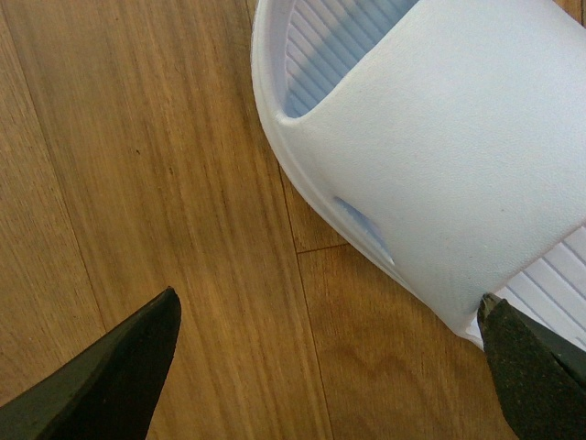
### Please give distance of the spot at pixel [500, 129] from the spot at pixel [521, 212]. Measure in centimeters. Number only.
2.1

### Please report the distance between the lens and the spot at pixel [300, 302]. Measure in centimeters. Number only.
17.8

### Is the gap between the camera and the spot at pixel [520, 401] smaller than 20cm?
Yes.

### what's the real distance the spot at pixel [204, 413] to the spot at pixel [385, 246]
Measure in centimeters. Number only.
14.2

